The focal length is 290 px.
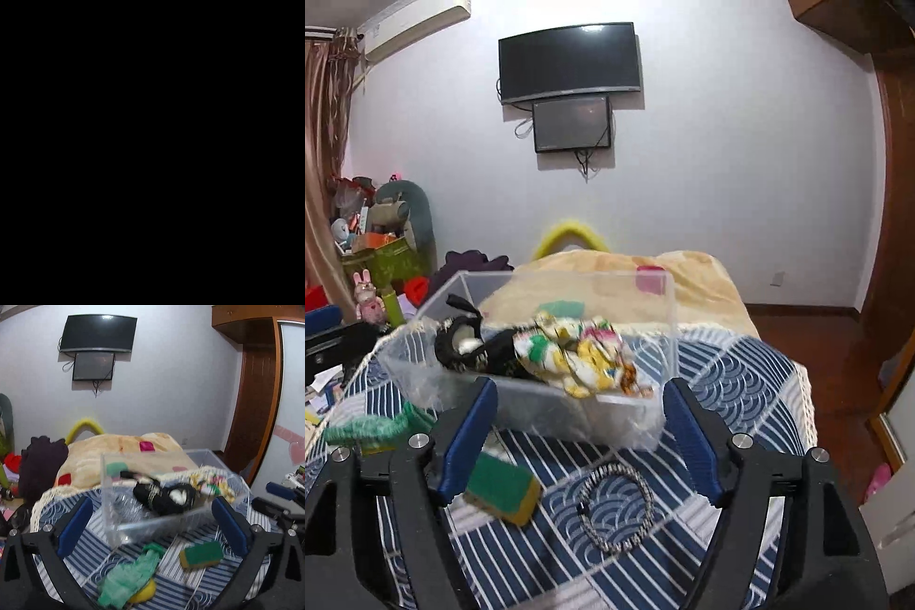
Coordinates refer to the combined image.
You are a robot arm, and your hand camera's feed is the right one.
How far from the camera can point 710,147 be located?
4.339ft

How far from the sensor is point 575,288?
1.039ft

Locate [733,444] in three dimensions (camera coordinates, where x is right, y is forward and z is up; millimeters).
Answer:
(38, 73, -40)

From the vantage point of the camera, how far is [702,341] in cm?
29.6

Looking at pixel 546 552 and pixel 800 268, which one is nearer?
pixel 546 552

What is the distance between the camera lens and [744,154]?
51.94 inches

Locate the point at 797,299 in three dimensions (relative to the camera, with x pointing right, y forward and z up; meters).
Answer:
(1.308, 1.708, 0.051)

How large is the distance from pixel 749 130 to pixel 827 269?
105.4cm

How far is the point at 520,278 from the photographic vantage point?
12.60 inches

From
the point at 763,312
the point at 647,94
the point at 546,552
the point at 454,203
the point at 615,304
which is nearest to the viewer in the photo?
the point at 546,552

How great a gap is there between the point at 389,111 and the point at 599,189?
157.3 centimetres

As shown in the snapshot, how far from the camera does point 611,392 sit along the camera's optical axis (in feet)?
0.589

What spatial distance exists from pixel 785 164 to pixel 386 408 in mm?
1914

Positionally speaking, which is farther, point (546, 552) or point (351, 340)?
point (546, 552)

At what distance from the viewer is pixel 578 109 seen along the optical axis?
47.64 inches

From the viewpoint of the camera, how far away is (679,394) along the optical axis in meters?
0.102

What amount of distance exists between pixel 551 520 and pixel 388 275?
64.66 inches
